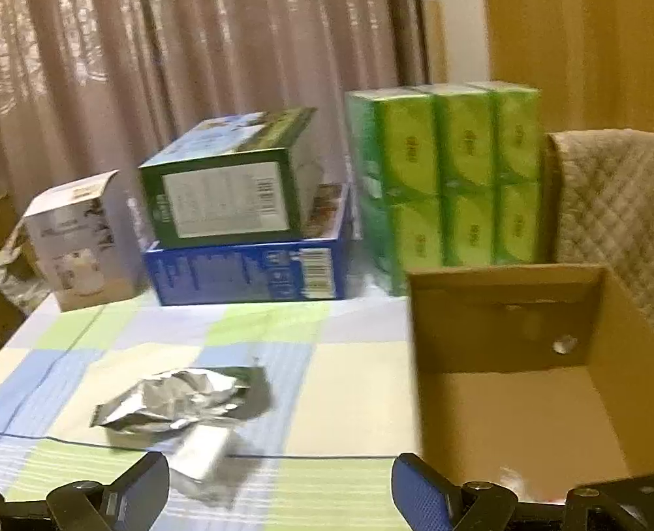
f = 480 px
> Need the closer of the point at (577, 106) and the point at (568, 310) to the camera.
the point at (568, 310)
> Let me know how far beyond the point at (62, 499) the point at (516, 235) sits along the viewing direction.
598 mm
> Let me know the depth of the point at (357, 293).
673 mm
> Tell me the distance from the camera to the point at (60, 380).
564 mm
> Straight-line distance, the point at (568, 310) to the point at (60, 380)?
618 mm
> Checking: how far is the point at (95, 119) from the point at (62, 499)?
1802 mm
